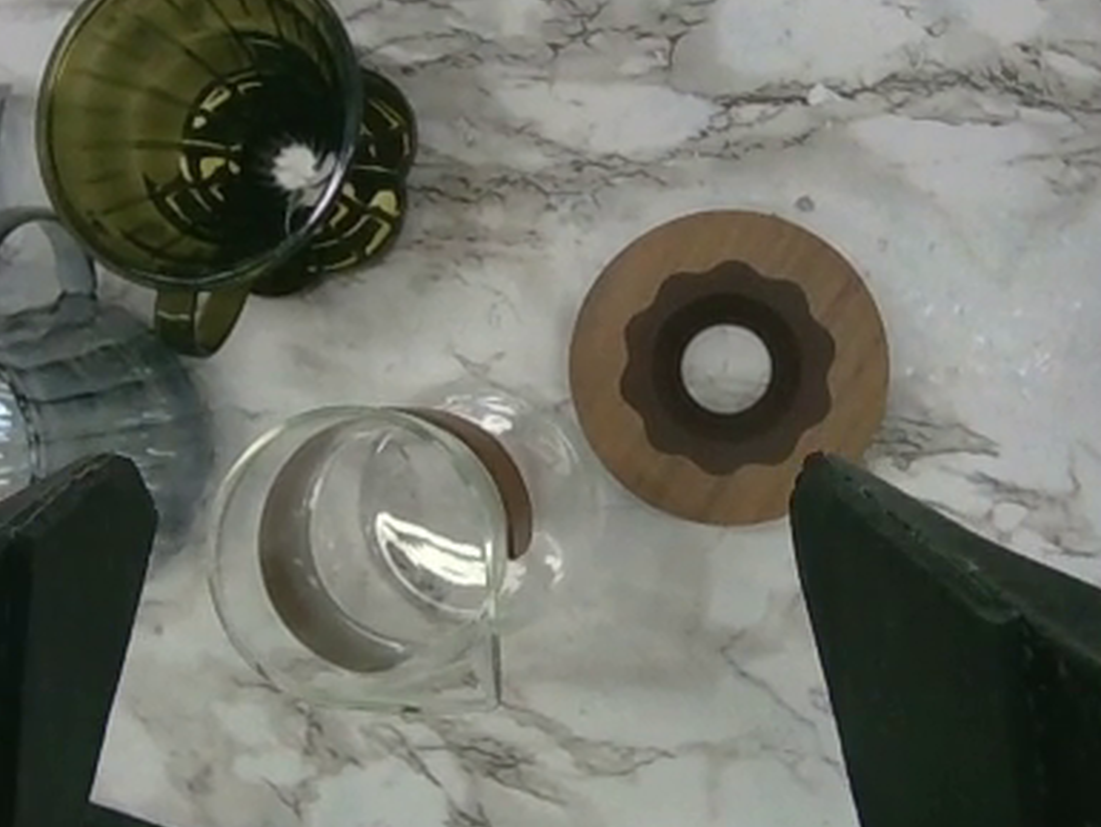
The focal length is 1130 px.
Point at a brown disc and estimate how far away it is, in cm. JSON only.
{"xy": [756, 270], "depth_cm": 35.5}
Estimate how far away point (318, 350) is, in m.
0.412
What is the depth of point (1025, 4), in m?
0.368
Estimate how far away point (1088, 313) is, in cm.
36.0
